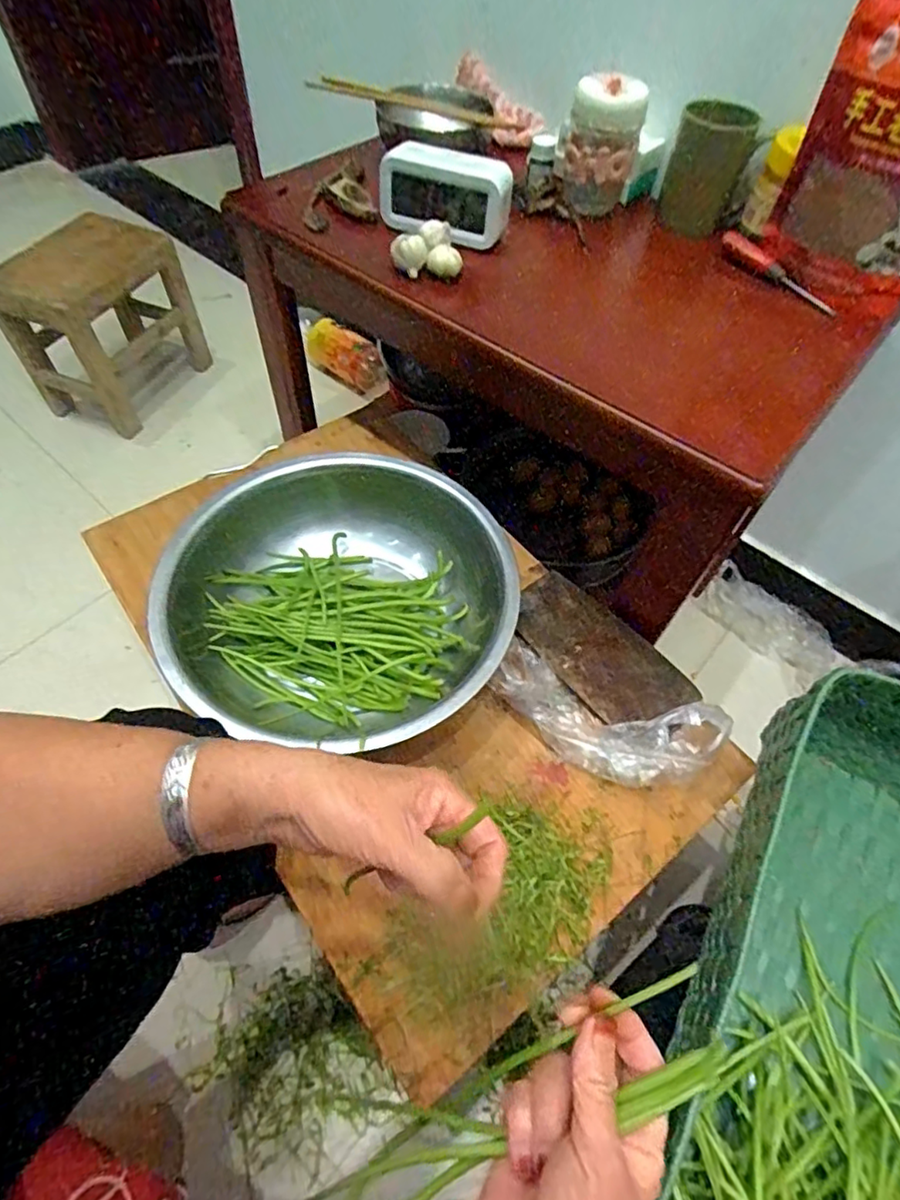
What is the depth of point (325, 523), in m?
0.571
